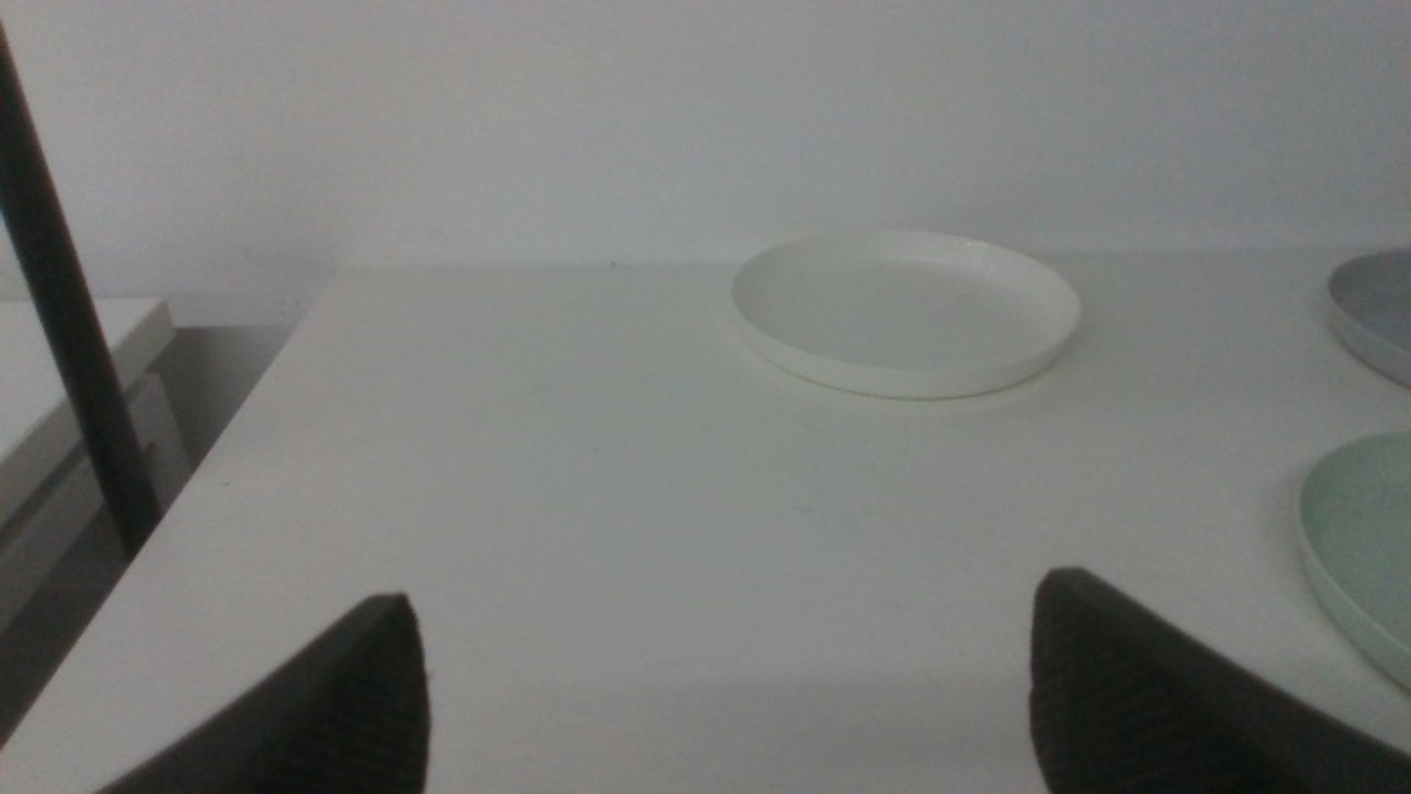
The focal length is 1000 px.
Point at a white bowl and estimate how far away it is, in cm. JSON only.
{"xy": [905, 312], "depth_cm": 56.4}
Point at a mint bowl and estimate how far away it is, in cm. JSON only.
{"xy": [1368, 541], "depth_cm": 38.0}
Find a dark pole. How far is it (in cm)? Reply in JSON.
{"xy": [67, 298], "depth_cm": 40.0}
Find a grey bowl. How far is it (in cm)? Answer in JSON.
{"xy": [1379, 305], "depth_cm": 57.0}
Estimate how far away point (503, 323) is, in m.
0.58
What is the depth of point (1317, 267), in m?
0.62
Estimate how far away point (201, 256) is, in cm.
63.4
